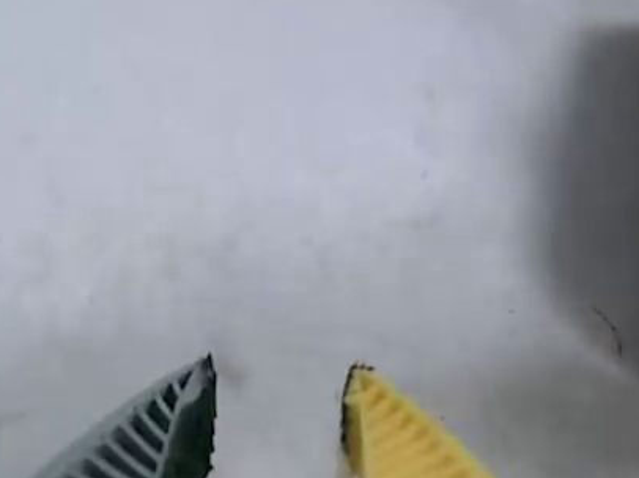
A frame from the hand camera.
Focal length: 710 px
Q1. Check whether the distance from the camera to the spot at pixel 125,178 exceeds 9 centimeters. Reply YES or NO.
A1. YES

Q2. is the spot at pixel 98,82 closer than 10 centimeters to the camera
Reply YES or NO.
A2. NO

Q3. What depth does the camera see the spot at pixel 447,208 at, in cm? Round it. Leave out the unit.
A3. 21

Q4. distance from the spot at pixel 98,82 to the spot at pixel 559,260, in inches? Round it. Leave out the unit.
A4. 6

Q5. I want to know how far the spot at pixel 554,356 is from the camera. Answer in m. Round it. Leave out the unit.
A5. 0.19

